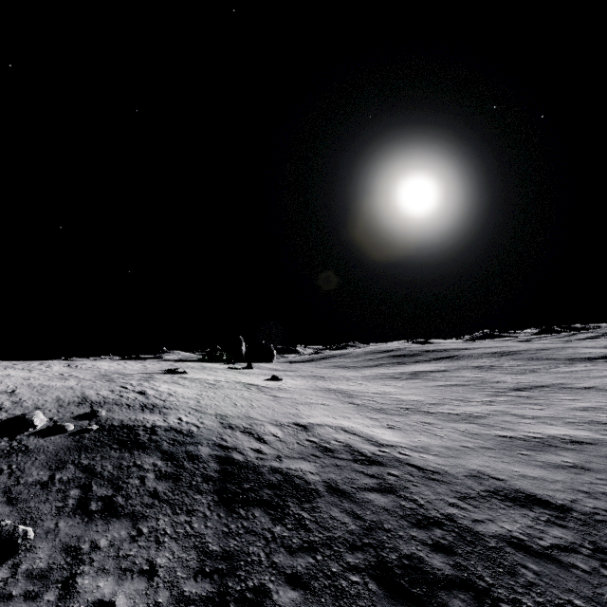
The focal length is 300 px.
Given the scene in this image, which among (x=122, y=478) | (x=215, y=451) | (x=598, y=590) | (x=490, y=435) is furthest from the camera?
(x=490, y=435)

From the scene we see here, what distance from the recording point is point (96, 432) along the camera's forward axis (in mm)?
14703

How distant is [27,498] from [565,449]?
73.6ft

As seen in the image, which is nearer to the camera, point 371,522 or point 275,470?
point 371,522

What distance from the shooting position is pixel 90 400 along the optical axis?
18.7 meters

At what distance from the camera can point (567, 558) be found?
26.4 feet

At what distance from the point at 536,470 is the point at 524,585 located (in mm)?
7147

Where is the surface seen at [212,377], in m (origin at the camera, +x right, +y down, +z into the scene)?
(-11.14, 9.04, 37.34)

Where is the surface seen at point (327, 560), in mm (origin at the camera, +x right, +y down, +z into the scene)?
(647, 6868, 8125)

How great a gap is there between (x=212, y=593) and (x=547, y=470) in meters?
13.6

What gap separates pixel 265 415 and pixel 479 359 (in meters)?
57.2

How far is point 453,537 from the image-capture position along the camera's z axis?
350 inches

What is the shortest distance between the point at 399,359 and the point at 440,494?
234 ft

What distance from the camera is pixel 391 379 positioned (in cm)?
4584

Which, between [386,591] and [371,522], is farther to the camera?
[371,522]

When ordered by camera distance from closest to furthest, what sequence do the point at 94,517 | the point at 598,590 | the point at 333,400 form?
the point at 598,590 < the point at 94,517 < the point at 333,400

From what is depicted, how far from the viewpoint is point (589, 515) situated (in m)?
9.74

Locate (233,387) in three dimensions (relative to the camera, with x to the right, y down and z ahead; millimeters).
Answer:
(-6621, 7973, 28828)

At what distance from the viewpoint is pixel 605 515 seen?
970 centimetres

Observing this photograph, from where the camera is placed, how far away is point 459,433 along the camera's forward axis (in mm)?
17688

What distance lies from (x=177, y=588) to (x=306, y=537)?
3542mm

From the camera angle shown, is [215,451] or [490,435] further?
[490,435]

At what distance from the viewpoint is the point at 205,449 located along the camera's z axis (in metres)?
14.1
